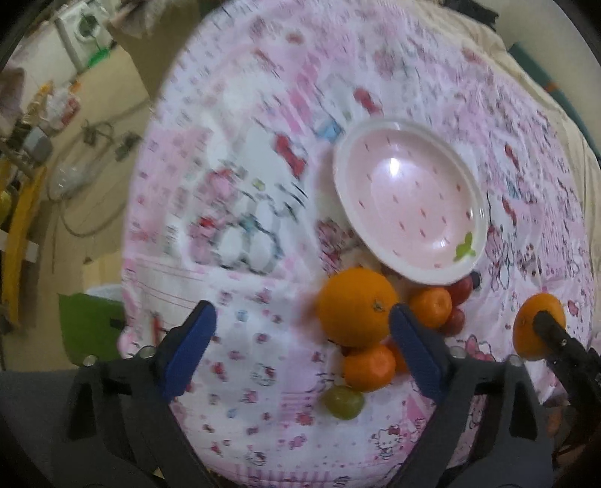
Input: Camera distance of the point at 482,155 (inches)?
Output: 10.5 in
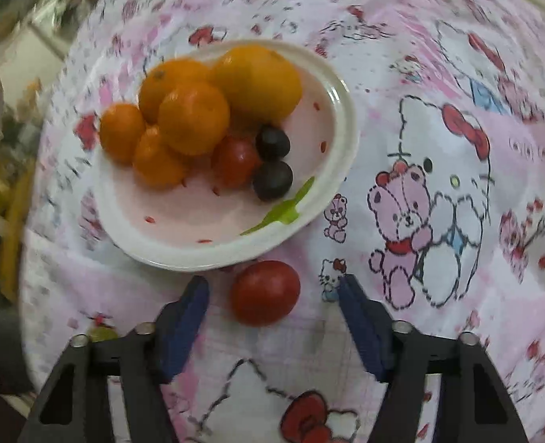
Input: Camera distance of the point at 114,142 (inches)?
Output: 5.6 in
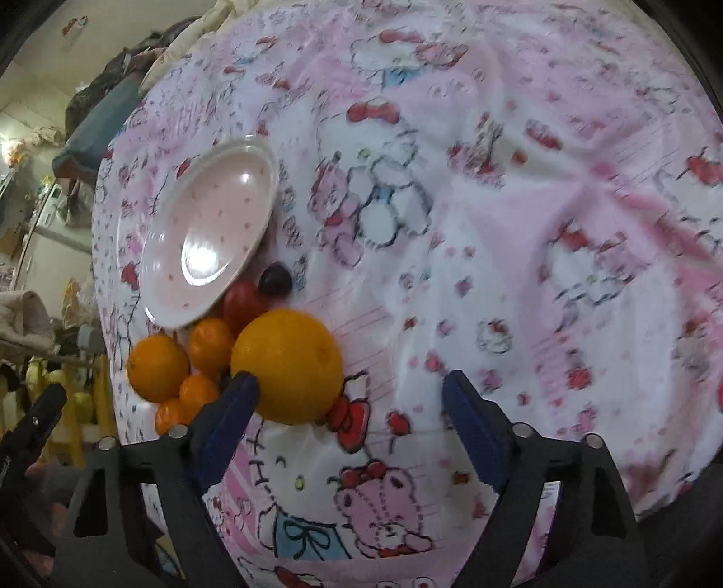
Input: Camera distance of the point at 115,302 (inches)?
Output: 10.3 in
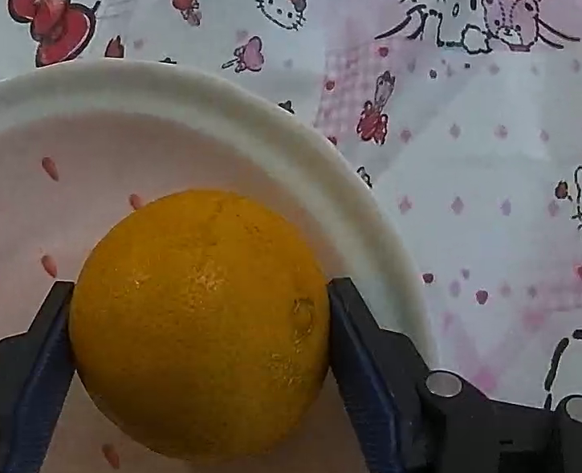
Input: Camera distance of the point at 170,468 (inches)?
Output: 5.2 in
